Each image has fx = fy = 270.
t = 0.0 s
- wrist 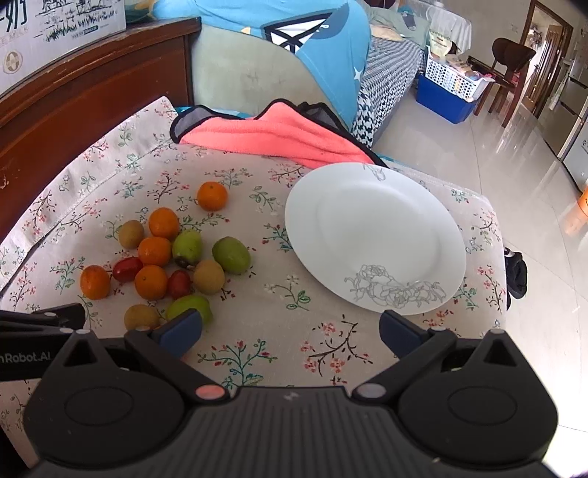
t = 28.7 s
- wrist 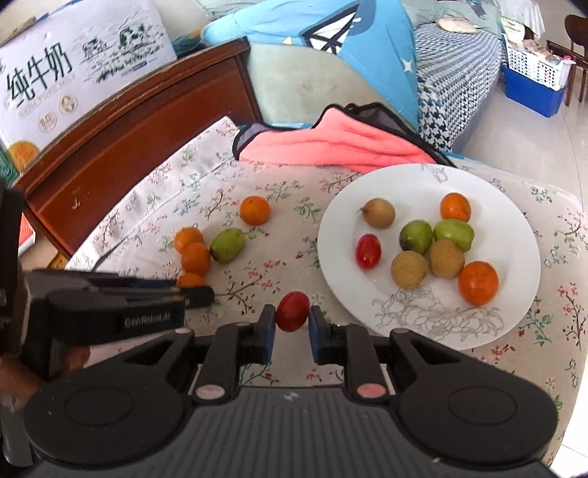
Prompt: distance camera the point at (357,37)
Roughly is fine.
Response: As far as I can tell, the point at (357,37) is 28 cm from the camera.

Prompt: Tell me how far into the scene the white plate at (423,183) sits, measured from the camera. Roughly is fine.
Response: From the viewpoint of this photo, the white plate at (423,183) is 26 cm away.

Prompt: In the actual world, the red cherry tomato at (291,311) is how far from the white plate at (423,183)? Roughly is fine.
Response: distance from the red cherry tomato at (291,311) to the white plate at (423,183) is roughly 21 cm

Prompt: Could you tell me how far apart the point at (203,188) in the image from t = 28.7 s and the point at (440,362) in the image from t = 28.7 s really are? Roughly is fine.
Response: The real-world distance between the point at (203,188) in the image from t = 28.7 s and the point at (440,362) in the image from t = 28.7 s is approximately 37 cm.

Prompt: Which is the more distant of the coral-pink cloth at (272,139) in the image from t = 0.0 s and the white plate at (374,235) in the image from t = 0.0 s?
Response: In terms of distance to the camera, between the coral-pink cloth at (272,139) in the image from t = 0.0 s and the white plate at (374,235) in the image from t = 0.0 s the larger belongs to the coral-pink cloth.

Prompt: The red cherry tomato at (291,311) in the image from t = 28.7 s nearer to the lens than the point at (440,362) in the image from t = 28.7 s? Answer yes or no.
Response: no

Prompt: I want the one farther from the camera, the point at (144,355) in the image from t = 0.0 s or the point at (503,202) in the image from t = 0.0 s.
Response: In terms of distance to the camera, between the point at (144,355) in the image from t = 0.0 s and the point at (503,202) in the image from t = 0.0 s the larger belongs to the point at (503,202) in the image from t = 0.0 s.

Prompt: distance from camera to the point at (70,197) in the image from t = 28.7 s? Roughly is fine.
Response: The point at (70,197) in the image from t = 28.7 s sits 31 cm from the camera.

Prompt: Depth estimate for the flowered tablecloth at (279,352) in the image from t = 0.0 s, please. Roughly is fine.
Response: The flowered tablecloth at (279,352) in the image from t = 0.0 s lies at roughly 20 cm from the camera.

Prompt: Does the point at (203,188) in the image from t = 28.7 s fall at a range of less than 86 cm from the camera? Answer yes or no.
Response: yes

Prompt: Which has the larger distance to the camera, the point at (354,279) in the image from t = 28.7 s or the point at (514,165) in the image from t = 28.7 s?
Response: Comparing the point at (354,279) in the image from t = 28.7 s with the point at (514,165) in the image from t = 28.7 s, the object at greater depth is the point at (514,165) in the image from t = 28.7 s.

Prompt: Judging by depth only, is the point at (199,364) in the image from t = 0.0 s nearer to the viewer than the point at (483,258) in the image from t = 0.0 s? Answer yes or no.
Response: yes

